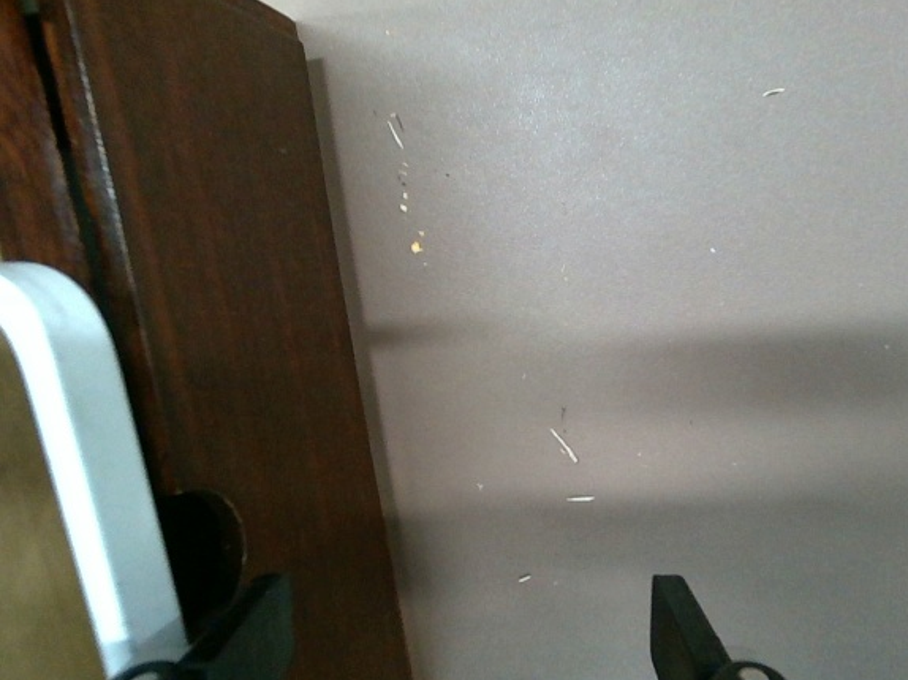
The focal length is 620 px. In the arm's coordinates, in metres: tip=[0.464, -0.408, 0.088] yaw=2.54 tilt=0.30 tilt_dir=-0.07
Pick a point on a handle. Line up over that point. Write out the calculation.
Handle: pixel (79, 448)
Going straight down, the gripper lands at: (546, 451)
Error right in the picture ≈ -0.053 m
Error up in the picture ≈ 0.058 m
Picture right, in the arm's axes = (cos(yaw), sin(yaw)) = (cos(2.54), sin(2.54)) = (-0.824, 0.566)
Picture up, in the arm's axes = (-sin(yaw), cos(yaw)) = (-0.566, -0.824)
Move = error right * picture right + error up * picture up = -0.053 * (-0.824, 0.566) + 0.058 * (-0.566, -0.824) = (0.011, -0.078) m
Target = tip + move = (0.464, -0.408) + (0.011, -0.078) = (0.475, -0.486) m
Length of the move = sqrt(0.011^2 + (-0.078)^2) = 0.079 m
Lined up before moving (within 0.02 m)? 0.079 >= 0.02, so no
